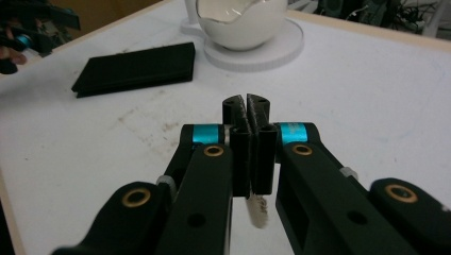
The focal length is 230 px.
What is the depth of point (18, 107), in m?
0.36
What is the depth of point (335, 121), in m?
0.26
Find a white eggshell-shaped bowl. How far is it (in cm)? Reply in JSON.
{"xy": [241, 24], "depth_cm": 30.3}
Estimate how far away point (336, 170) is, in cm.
6.5
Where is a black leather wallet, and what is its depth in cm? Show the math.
Pixel: (135, 67)
Endpoints: (78, 78), (194, 61)
Span in the image = sqrt((194 - 78)**2 + (78 - 61)**2) = 117 px
Real span ~ 18.7 cm
Depth = focal length * real span / span in the image = 230 * 18.7 / 117 = 36.8 cm
